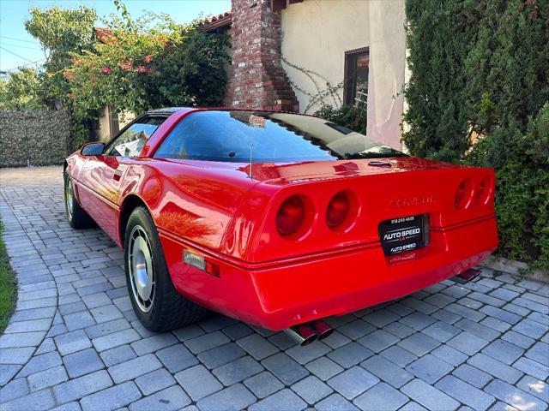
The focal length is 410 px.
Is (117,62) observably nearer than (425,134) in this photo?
No

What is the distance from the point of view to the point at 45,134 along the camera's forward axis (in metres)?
13.6

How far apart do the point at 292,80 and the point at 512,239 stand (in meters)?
5.70

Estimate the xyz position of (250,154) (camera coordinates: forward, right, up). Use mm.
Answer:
(2424, -144, 301)

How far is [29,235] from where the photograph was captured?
5.02 m

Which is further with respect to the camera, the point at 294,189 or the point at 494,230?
the point at 494,230

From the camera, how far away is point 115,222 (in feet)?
10.5

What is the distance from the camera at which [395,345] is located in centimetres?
255

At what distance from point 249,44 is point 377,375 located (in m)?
7.62

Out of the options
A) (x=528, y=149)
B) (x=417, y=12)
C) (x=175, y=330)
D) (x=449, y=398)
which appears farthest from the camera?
(x=417, y=12)

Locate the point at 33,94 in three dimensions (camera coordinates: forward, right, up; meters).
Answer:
(16.48, -9.68, 4.45)

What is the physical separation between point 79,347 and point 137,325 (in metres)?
0.38

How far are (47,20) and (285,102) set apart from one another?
12088 mm

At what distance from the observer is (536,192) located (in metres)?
3.52

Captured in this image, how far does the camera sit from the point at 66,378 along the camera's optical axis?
218 cm

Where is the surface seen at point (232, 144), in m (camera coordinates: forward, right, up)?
(2.54, -0.26, 0.38)

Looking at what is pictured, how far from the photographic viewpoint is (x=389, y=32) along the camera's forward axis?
4.96 meters

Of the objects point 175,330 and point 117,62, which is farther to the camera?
point 117,62

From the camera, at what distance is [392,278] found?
83.7 inches

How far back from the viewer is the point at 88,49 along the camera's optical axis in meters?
14.9

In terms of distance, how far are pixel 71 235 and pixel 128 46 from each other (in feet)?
20.0

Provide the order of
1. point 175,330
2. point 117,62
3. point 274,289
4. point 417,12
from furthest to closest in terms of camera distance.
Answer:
point 117,62
point 417,12
point 175,330
point 274,289

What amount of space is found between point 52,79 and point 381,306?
612 inches
